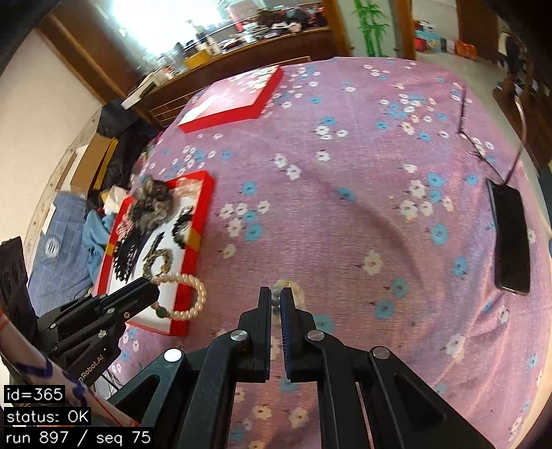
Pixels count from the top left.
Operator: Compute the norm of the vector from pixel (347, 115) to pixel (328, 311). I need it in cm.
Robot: 32.6 cm
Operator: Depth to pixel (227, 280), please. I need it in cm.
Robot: 26.6 cm
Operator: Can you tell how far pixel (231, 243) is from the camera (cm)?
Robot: 28.8 cm
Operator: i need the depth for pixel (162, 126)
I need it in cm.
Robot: 108.5 cm
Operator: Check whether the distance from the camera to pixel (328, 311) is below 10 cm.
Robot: No
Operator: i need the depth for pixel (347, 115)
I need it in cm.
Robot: 32.0 cm
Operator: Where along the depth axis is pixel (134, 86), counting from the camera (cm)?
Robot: 85.2 cm
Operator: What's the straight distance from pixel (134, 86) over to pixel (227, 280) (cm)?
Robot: 141.6 cm
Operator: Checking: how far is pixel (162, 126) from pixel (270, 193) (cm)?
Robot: 123.6 cm
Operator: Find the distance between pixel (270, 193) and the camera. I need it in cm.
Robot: 30.1 cm
